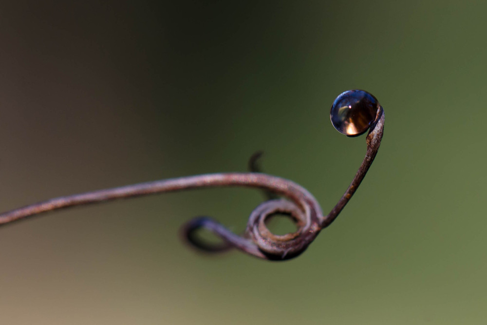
What's the range from the camera to the spiral coil of tendril at (290, 207)? A rough figure will do. Answer: Around 3 cm.
Depth reading at the water droplet at (353, 112)? A rough figure will do. Answer: Around 2 cm.
